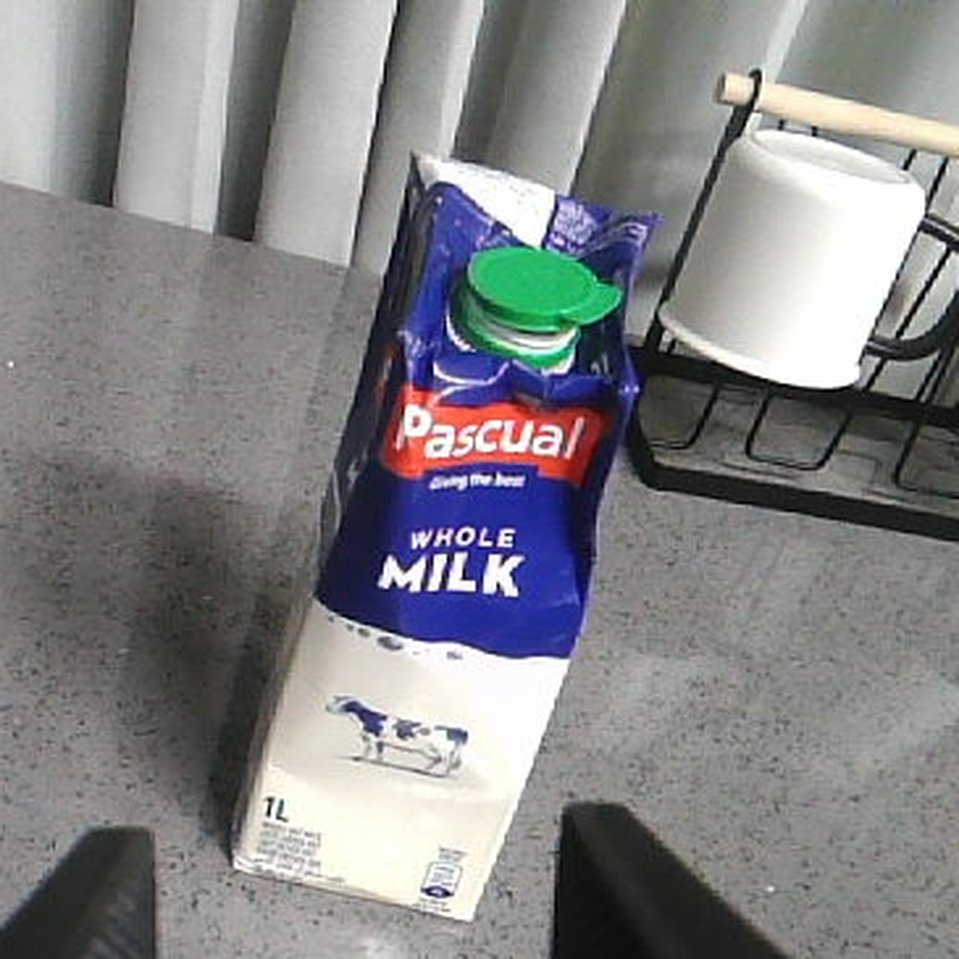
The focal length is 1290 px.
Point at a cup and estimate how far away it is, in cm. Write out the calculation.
Location: (807, 224)
Endpoints: (786, 381), (876, 159)
Apparent size = sqrt((876 - 786)^2 + (381 - 159)^2) = 240 px
Actual size: about 10.4 cm
Distance from the camera = focal length * actual size / apparent size = 1290 * 10.4 / 240 = 55.9 cm
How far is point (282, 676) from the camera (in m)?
0.35
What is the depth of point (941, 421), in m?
0.75
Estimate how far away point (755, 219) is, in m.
0.56
